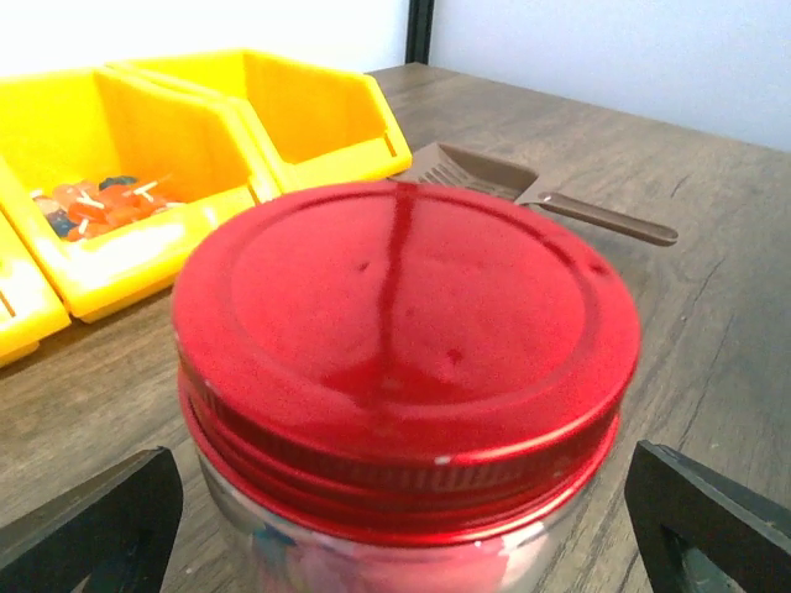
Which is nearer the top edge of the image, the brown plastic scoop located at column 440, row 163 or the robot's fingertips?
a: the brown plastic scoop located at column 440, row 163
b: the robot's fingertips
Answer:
a
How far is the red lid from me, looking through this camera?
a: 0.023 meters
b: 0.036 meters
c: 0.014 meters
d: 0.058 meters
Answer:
d
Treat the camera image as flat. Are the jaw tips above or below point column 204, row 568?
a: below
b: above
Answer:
b
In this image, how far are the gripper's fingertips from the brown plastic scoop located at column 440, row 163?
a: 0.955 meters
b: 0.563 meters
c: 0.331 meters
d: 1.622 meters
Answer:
c
